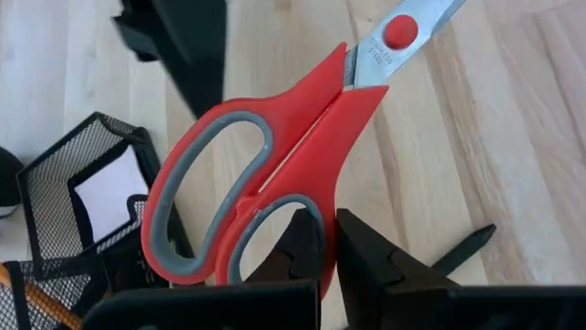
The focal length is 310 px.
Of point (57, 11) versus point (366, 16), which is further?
point (57, 11)

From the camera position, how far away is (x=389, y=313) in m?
0.055

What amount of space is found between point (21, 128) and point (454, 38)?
18.59 inches

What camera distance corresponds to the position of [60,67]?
0.368m

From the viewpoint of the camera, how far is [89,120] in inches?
10.09

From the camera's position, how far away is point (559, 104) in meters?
0.190

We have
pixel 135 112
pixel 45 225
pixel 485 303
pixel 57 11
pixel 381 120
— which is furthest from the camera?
pixel 57 11

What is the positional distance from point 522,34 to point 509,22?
1.2cm

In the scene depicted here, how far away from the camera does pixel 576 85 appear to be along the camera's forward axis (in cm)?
18.9

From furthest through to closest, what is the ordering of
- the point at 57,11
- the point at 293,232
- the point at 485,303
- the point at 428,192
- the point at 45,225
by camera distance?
1. the point at 57,11
2. the point at 45,225
3. the point at 428,192
4. the point at 293,232
5. the point at 485,303

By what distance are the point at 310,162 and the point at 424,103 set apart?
157mm

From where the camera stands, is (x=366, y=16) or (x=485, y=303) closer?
(x=485, y=303)

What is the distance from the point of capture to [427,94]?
0.219m

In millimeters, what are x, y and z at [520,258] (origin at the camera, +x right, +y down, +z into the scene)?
(138, 57, 182)

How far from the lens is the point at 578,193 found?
0.178 meters

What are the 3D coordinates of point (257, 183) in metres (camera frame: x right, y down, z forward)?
(-0.011, 0.006, 0.097)

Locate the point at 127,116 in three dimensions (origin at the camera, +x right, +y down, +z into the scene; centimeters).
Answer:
(-16.9, -5.0, 31.4)

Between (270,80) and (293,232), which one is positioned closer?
(293,232)

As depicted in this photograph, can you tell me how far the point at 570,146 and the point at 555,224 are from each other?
4.9 centimetres

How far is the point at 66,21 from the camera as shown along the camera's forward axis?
38.1 centimetres

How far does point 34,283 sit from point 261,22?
26.3 cm

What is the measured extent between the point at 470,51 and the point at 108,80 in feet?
1.148

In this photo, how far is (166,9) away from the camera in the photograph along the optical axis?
0.092m
